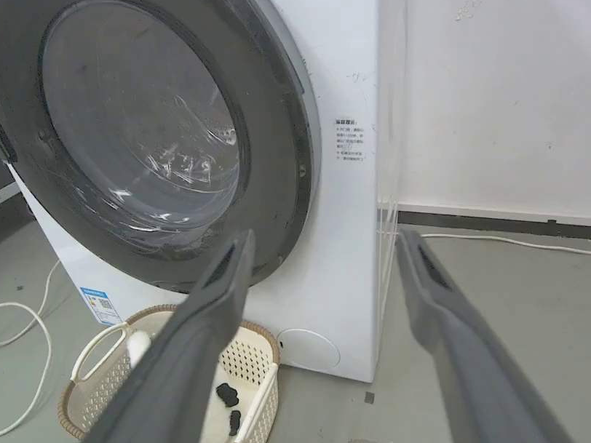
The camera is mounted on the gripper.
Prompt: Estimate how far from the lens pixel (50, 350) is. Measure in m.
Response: It's 0.795 meters away.

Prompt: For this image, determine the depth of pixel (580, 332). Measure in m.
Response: I'd say 0.667 meters.

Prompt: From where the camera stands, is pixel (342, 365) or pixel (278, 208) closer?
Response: Pretty sure it's pixel (278, 208).

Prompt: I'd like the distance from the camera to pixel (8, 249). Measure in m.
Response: Approximately 1.204 meters.

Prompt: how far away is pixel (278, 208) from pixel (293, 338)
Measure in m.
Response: Straight line: 0.292 meters.

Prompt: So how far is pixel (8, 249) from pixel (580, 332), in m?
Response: That's roughly 1.608 meters.

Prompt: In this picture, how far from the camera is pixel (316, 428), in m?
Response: Roughly 0.595 meters.

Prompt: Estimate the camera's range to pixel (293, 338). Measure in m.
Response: About 0.607 meters from the camera.

